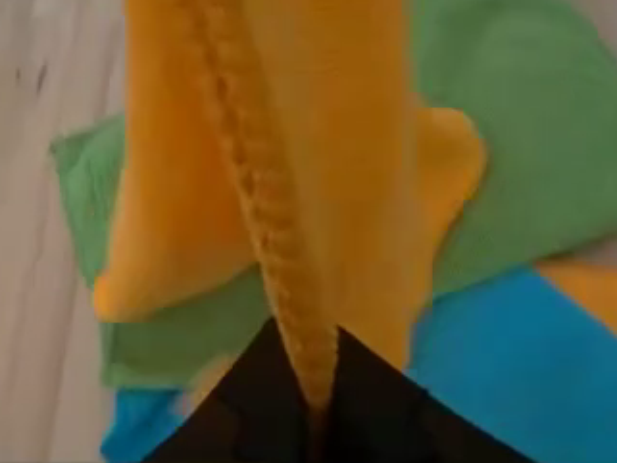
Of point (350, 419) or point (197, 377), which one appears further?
point (197, 377)

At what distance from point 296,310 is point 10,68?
39.2cm

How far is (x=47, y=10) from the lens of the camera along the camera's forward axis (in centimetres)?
42.7

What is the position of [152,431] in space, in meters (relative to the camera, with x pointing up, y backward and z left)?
(-0.088, -0.266, 0.069)

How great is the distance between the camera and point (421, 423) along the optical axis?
68mm

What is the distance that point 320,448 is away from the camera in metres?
0.084

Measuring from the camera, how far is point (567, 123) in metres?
0.319

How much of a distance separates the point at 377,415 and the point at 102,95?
354 millimetres

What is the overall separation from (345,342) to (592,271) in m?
0.225

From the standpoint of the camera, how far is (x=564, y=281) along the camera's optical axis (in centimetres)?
28.0

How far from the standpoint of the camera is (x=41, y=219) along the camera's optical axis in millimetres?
339

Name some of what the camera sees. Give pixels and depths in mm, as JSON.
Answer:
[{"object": "green towel", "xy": [556, 143], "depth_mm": 314}]

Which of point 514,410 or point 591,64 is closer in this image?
point 514,410

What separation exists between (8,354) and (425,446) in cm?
29.1

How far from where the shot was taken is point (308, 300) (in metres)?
0.088

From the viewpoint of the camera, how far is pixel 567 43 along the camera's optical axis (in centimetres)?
34.5

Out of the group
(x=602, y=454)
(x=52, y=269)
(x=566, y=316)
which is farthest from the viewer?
(x=52, y=269)

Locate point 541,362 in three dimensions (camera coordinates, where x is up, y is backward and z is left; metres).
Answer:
(-0.052, -0.252, -0.091)
